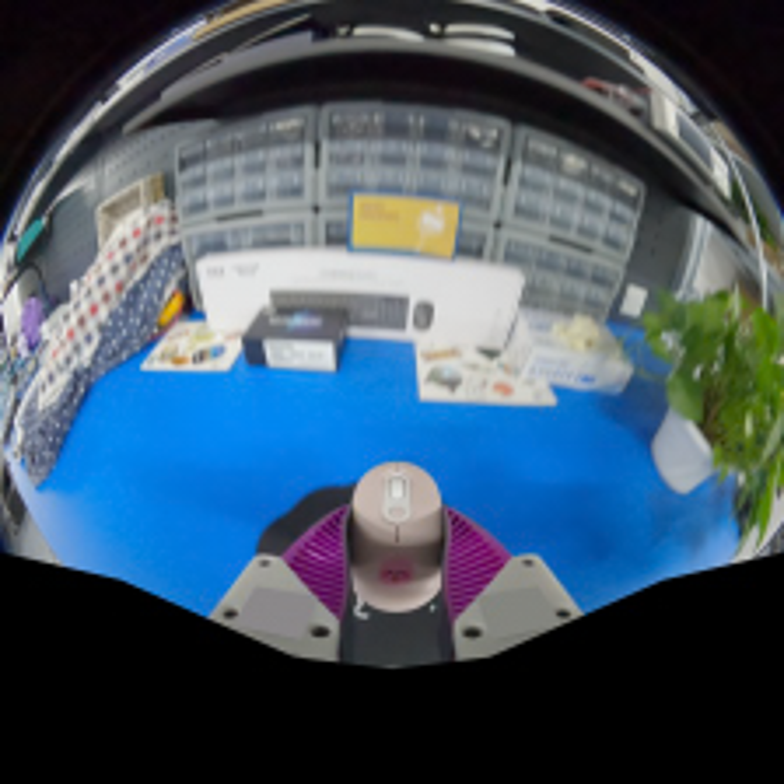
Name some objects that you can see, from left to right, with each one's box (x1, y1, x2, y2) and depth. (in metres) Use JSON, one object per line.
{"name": "sticker sheet", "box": [144, 322, 242, 371], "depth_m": 0.467}
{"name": "white keyboard box", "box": [196, 248, 525, 350], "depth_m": 0.452}
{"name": "small black box", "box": [242, 308, 350, 371], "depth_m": 0.406}
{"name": "yellow box", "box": [350, 192, 462, 259], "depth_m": 0.376}
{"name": "sticker sheet", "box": [413, 343, 556, 406], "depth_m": 0.452}
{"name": "white tissue box", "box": [508, 312, 634, 392], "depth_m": 0.416}

